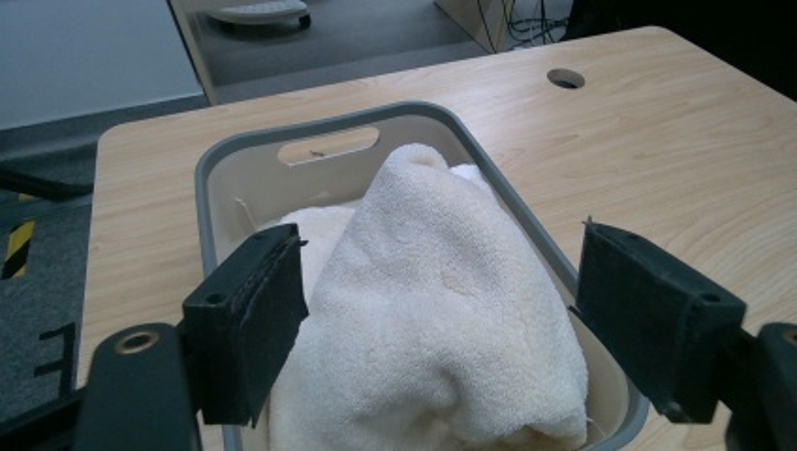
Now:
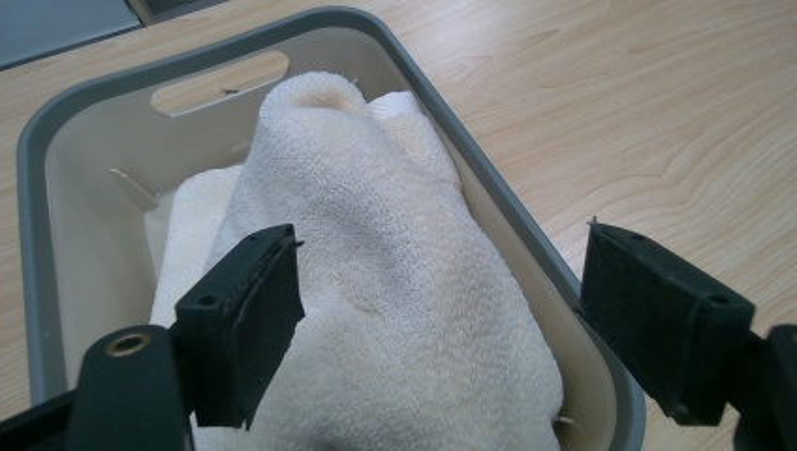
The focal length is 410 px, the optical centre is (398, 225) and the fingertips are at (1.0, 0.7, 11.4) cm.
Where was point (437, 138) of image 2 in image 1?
[495, 198]
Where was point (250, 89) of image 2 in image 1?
[341, 153]
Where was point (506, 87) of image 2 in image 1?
[536, 173]
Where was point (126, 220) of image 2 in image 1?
[236, 238]
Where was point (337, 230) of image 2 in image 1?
[442, 242]
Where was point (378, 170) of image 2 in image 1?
[475, 205]
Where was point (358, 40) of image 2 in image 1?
[433, 126]
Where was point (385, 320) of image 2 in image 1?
[478, 298]
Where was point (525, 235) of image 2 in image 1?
[561, 270]
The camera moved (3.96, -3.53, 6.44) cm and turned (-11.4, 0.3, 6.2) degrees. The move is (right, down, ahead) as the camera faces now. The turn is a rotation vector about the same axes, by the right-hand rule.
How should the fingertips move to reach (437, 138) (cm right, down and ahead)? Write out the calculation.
In image 1: (495, 198)
Lens distortion: small
With the camera's turn undone = (495, 198) rotated by (11.4, -0.3, -6.2) degrees = (488, 103)
Disparity in x = 488 - 437 = 51 px
Pixels from centre = 488 - 398 = 90 px
Depth = (focal length × move right - pixels from centre × move ahead) / disparity = (410 × 3.96 - 90 × 6.44) / 51 = (1623.6 - 579.6) / 51 = 1044 / 51 = 20.5 cm
Right of the camera = (x - centre x) × depth / focal length = (437 - 398) × 20.5 / 410 = 1.9 cm
Down from the camera = (y - centre y) × depth / focal length = (138 - 225) × 20.5 / 410 = -4.3 cm
From the fingertips = (right, down, depth) - fingertips = (1.9, -4.3, 20.5) - (1.0, 0.7, 11.4) = (0.9, -5.0, 9.1) cm
Would the fingertips close on that exact spot? no
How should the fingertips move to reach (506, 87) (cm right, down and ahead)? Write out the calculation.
In image 1: (536, 173)
Lens distortion: small
With the camera's turn undone = (536, 173) rotated by (11.4, -0.3, -6.2) degrees = (529, 72)
Disparity in x = 529 - 506 = 23 px
Pixels from centre = 529 - 398 = 131 px
Depth = (focal length × move right - pixels from centre × move ahead) / disparity = (410 × 3.96 - 131 × 6.44) / 23 = (1623.6 - 843.64) / 23 = 779.96 / 23 = 33.9 cm
Right of the camera ≈ 9.0 cm
Down from the camera ≈ -11.6 cm
From the fingertips = (right, down, depth) - fingertips = (9.0, -11.6, 33.9) - (1.0, 0.7, 11.4) = (8.0, -12.3, 22.5) cm
Would the fingertips close on that exact spot? no
